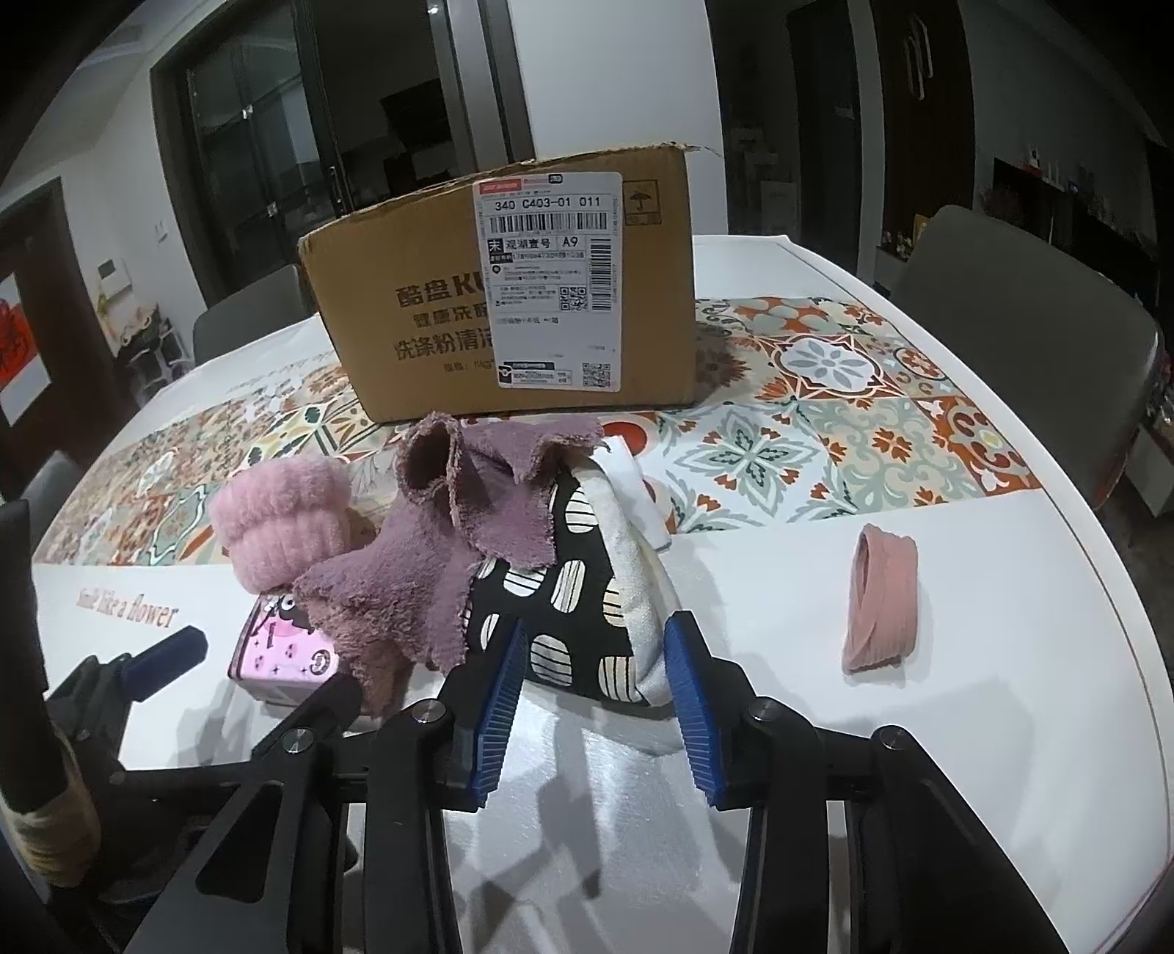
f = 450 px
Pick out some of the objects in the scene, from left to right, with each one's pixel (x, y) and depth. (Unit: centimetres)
- pink fluffy scrunchie: [276, 520]; 15.2 cm
- gray chair: [279, 299]; 67.4 cm
- pink small box: [279, 657]; 13.9 cm
- brown cardboard box: [397, 285]; 21.7 cm
- purple cloth: [469, 494]; 15.7 cm
- black patterned fabric pouch: [593, 620]; 12.0 cm
- patterned table runner: [806, 409]; 24.9 cm
- pink headband: [883, 618]; 12.4 cm

